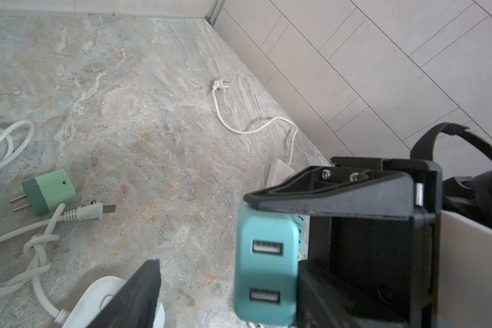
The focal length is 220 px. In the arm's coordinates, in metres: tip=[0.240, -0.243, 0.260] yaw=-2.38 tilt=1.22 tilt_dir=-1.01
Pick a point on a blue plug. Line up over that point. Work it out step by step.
Blue plug: at (264, 262)
Spot straight below the gripper: (223, 271)
Gap right in the image: about 0.013 m
Gap up in the image: about 0.002 m
Image right, in the arm's axes = (cos(yaw), sin(yaw)) = (cos(-2.38), sin(-2.38)) = (-0.724, -0.690)
Image up, in the arm's axes = (-sin(yaw), cos(yaw)) = (0.690, -0.724)
Move = gap right * image right + gap up * image up = 0.013 * (-0.724, -0.690) + 0.002 * (0.690, -0.724) = (-0.008, -0.010) m
Goal = tip + move = (0.240, -0.243) + (-0.008, -0.010) = (0.232, -0.253) m
Distance to move = sqrt((-0.008)^2 + (-0.010)^2) = 0.013 m
Lined up before moving (within 0.02 m)? 0.013 < 0.02, so yes
